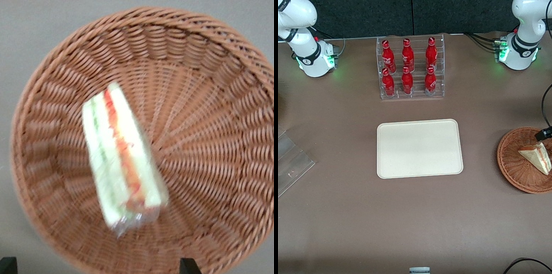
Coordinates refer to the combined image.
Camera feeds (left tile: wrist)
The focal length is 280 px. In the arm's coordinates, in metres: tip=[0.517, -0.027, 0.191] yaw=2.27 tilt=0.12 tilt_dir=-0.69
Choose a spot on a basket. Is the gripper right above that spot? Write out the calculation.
Basket: at (233, 92)
Where the gripper would land: (113, 226)
Error right in the image ≈ 0.115 m
Error up in the image ≈ 0.111 m
Image right, in the arm's axes = (cos(yaw), sin(yaw)) = (cos(2.27), sin(2.27)) = (-0.644, 0.765)
Image up, in the arm's axes = (-sin(yaw), cos(yaw)) = (-0.765, -0.644)
Move = error right × image right + error up × image up = 0.115 × (-0.644, 0.765) + 0.111 × (-0.765, -0.644) = (-0.159, 0.016) m
New position = tip + move = (0.517, -0.027) + (-0.159, 0.016) = (0.358, -0.011) m
Distance to move = √((-0.159)² + 0.016²) = 0.160 m
Lined up (within 0.02 m)? 0.160 ≥ 0.02, so no
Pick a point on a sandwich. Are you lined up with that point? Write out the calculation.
Sandwich: at (121, 166)
Where the gripper would land: (113, 226)
Error right in the image ≈ 0.004 m
Error up in the image ≈ 0.045 m
Image right, in the arm's axes = (cos(yaw), sin(yaw)) = (cos(2.27), sin(2.27)) = (-0.644, 0.765)
Image up, in the arm's axes = (-sin(yaw), cos(yaw)) = (-0.765, -0.644)
Move = error right × image right + error up × image up = 0.004 × (-0.644, 0.765) + 0.045 × (-0.765, -0.644) = (-0.037, -0.026) m
New position = tip + move = (0.517, -0.027) + (-0.037, -0.026) = (0.480, -0.053) m
Distance to move = √((-0.037)² + (-0.026)²) = 0.045 m
Lined up (within 0.02 m)? 0.045 ≥ 0.02, so no
